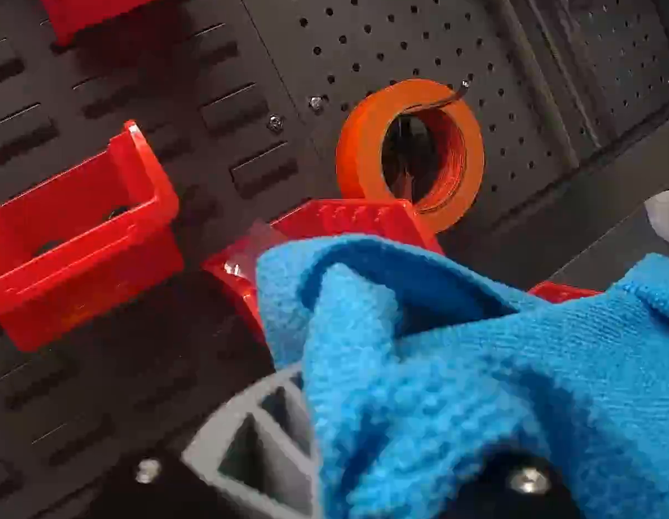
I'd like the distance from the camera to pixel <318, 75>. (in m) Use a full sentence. From the lens, pixel <318, 75> is about 0.424 meters away.
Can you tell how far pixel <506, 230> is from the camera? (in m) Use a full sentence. The camera is separated from pixel <506, 230> by 0.497 meters.
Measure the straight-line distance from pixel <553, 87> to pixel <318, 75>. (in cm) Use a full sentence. The distance of pixel <553, 87> from pixel <318, 75> is about 22.9 centimeters.
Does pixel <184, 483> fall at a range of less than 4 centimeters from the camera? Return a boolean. False
